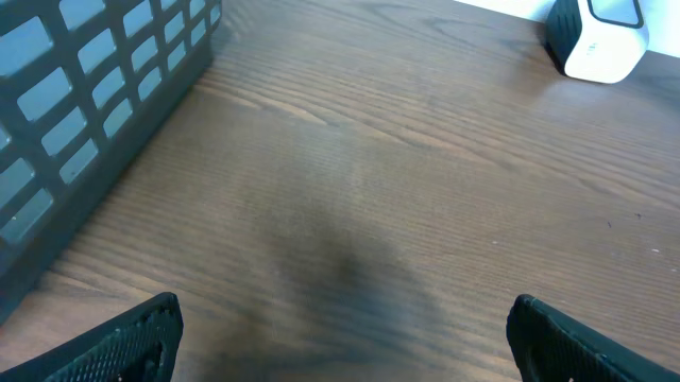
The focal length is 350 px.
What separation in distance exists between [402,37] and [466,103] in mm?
126

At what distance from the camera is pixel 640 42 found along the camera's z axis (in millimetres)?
389

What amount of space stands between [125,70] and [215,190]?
9.0 cm

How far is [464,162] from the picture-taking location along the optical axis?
11.85 inches

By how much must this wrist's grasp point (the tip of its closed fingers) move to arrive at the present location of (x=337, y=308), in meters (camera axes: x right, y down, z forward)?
(-0.002, 0.036, 0.111)

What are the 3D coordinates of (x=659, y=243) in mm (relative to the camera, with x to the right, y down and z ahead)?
(261, 43, 281)

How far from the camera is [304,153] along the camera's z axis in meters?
0.28

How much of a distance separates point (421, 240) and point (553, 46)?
377 mm

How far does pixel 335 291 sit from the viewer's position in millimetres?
212

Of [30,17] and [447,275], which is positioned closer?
[30,17]

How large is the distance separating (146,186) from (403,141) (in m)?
0.20

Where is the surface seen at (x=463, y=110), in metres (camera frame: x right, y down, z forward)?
(0.122, -0.081, 0.346)

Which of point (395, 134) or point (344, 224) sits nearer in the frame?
point (344, 224)

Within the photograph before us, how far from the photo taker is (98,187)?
209 millimetres

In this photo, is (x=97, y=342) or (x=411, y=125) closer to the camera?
(x=97, y=342)

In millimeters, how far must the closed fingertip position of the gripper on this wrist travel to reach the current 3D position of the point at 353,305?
119

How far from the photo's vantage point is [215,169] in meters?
0.25

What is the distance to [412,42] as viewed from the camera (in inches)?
16.25

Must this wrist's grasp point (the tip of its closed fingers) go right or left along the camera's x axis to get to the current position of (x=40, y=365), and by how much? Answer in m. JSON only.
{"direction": "left", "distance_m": 0.051}

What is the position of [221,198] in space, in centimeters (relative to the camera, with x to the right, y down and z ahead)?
(-8.3, 0.5, 23.8)

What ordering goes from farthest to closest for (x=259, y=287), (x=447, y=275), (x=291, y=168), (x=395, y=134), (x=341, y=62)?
1. (x=341, y=62)
2. (x=395, y=134)
3. (x=291, y=168)
4. (x=447, y=275)
5. (x=259, y=287)

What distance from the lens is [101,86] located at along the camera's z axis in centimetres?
17.5

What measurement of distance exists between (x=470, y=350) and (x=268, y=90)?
26.0cm

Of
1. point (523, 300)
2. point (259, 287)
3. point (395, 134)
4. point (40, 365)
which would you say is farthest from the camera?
point (395, 134)

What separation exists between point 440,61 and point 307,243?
0.938ft

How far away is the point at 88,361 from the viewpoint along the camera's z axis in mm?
65

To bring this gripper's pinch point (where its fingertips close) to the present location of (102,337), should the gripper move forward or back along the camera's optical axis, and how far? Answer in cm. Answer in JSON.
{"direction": "back", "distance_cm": 2.6}
